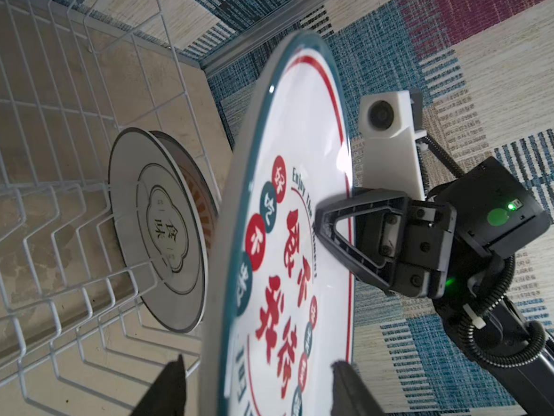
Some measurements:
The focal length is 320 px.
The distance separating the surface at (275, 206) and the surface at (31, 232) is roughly 29.4 cm.
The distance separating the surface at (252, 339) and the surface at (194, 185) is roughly 19.5 cm.
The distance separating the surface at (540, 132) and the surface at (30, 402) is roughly 82.3 cm.
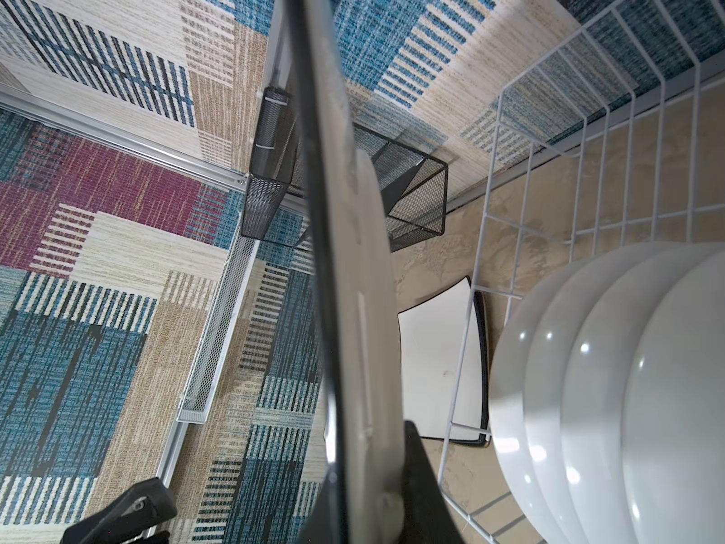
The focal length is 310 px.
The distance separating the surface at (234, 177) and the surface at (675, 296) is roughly 80.7 cm.
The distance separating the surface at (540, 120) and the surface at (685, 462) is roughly 42.2 cm.
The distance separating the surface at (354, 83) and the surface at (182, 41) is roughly 23.6 cm.
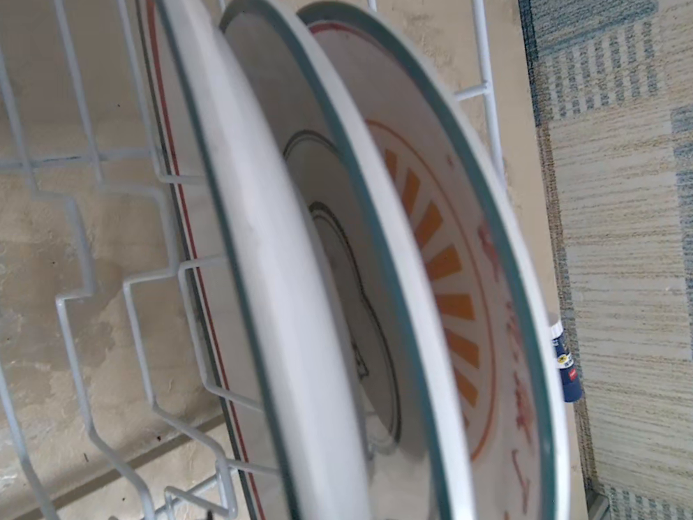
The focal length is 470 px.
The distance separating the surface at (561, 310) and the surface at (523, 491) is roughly 55.9 cm.
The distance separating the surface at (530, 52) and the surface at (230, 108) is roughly 57.8 cm.
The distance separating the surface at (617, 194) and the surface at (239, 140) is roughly 56.5 cm.
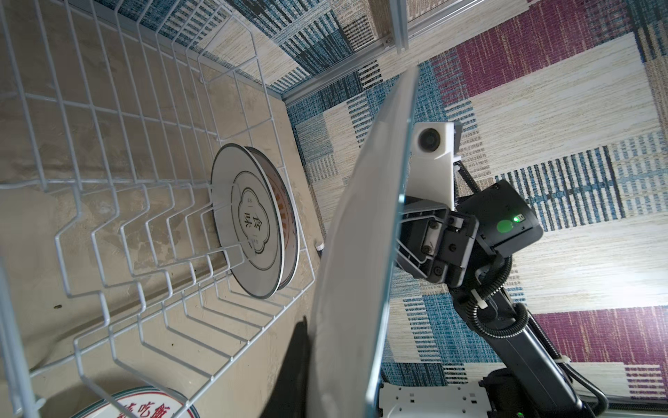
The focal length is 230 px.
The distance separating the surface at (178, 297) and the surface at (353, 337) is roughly 33.5 cm.
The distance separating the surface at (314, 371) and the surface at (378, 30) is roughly 74.8 cm.
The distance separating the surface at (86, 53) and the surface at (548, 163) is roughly 89.6 cm.
